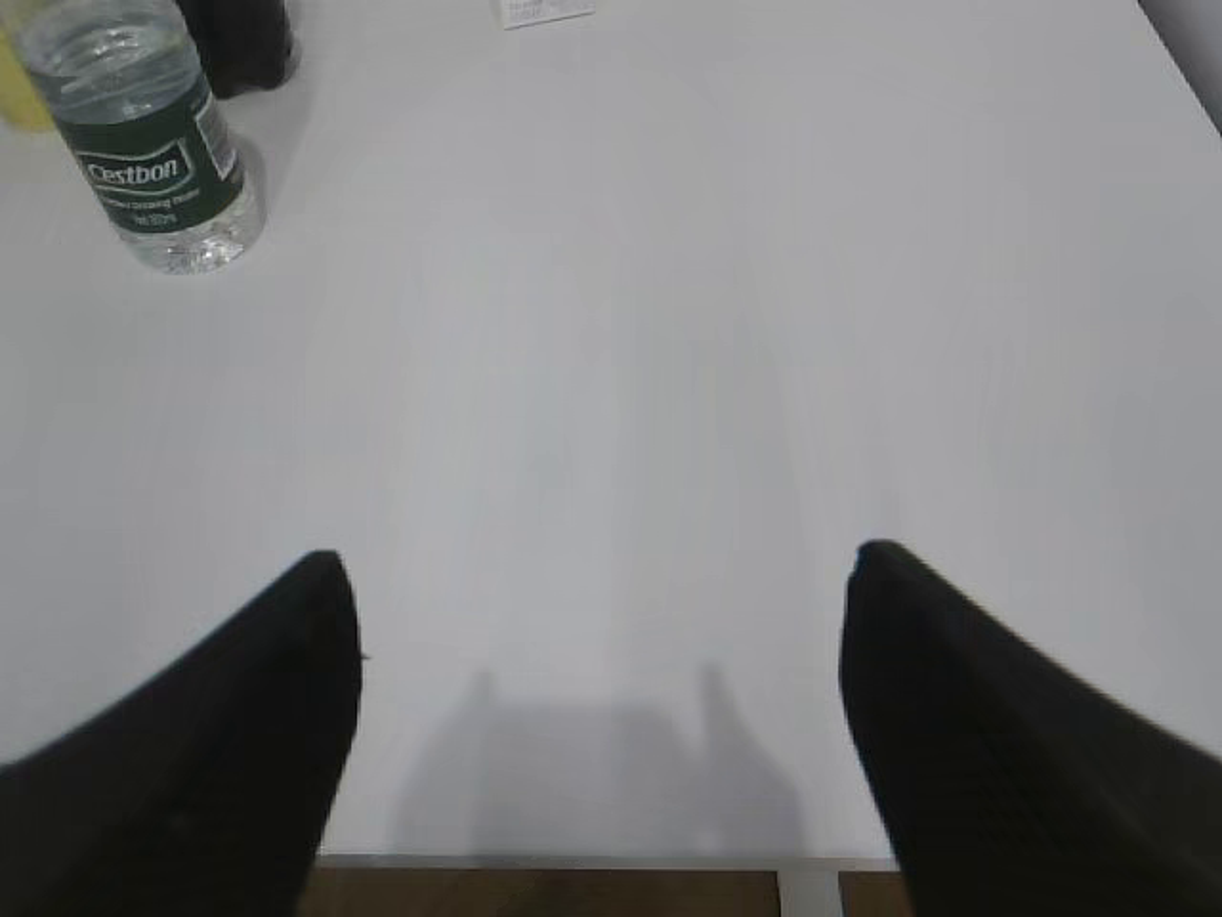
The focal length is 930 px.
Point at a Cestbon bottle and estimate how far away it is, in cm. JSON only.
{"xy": [151, 144], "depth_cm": 33.3}
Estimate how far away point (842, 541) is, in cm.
30.3
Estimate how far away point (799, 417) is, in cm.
33.2
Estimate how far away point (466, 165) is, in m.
0.418
